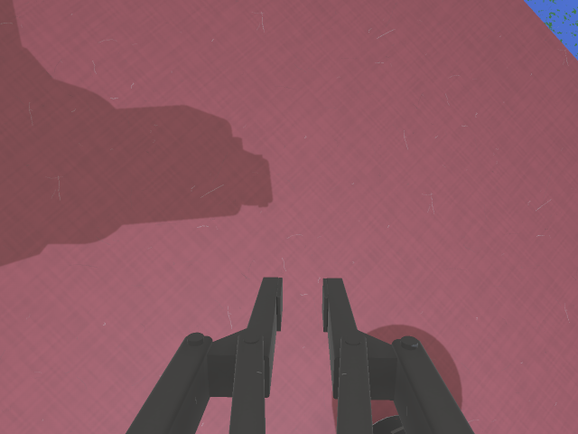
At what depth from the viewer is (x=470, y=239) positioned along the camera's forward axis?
1.013ft

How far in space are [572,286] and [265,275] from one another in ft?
0.674

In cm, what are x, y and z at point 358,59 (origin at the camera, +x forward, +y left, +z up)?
(31.0, -4.5, 10.1)

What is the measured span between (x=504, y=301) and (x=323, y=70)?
18.6cm

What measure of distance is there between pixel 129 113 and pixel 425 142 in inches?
7.18

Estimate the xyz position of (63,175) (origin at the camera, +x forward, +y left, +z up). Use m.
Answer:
(0.263, 0.122, 0.022)

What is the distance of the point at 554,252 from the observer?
1.050 feet

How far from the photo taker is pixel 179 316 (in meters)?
0.265

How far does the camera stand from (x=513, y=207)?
318 millimetres

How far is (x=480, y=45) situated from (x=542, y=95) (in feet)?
0.184

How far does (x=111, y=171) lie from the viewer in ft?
0.881

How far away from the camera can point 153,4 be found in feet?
0.942

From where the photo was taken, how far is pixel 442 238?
0.305 metres

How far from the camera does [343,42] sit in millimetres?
310

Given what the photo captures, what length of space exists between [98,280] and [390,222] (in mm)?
171

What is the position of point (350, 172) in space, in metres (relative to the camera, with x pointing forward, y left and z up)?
(0.298, -0.038, 0.027)

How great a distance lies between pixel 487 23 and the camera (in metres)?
0.335

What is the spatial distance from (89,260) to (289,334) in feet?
0.381
